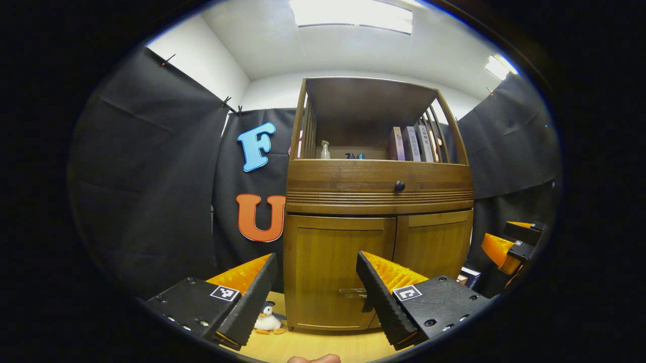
Query: Give a pixel on the shoe cabinet, and its distance along the optical axis in cm. Write skip for anything that's not in the picture.
Result: (378, 186), 36.0 centimetres
Query: Any idea how far the point at (439, 116) is from the point at (415, 175) in cm?
Result: about 121.3 centimetres
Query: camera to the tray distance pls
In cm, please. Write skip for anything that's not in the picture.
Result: skip
Query: Which has the larger depth value, the point at (243, 203) or the dark knob? Write skip for anything that's not in the picture.
Result: the point at (243, 203)
